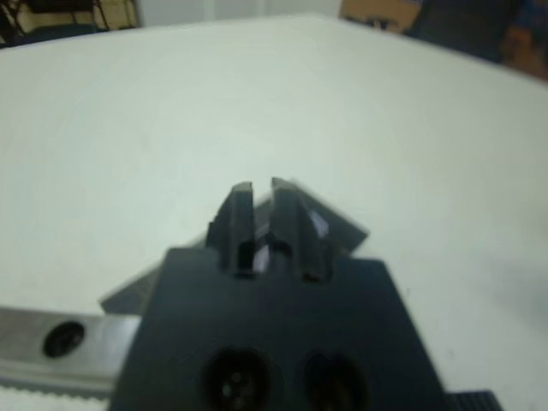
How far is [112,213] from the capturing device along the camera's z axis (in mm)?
164

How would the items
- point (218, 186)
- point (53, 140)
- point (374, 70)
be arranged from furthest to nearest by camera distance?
point (374, 70) > point (53, 140) > point (218, 186)

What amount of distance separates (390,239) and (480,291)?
0.05 meters

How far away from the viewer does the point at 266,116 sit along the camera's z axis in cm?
27.9

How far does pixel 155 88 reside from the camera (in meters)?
0.31

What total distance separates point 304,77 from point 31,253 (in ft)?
1.23

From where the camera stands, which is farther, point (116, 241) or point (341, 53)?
point (341, 53)

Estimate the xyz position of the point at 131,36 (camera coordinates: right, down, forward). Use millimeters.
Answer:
(-239, -320, 470)

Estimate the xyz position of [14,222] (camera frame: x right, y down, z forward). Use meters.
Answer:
(-0.152, 0.010, 0.154)

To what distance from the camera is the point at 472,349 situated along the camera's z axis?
4.53 inches

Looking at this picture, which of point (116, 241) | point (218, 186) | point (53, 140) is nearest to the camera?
point (116, 241)

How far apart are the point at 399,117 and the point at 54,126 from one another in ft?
1.19

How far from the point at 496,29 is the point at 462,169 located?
119.3cm

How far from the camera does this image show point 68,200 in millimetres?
170

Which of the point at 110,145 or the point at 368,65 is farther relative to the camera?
the point at 368,65

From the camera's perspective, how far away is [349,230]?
0.17m

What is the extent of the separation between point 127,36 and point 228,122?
1.240 ft

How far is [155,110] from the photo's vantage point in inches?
10.66

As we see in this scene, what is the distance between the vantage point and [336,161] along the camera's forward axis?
224 millimetres

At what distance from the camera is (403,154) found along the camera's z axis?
237 mm

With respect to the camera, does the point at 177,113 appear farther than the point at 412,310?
Yes

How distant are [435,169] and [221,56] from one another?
358 millimetres

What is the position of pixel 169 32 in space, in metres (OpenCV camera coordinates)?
(-0.178, -0.348, 0.504)
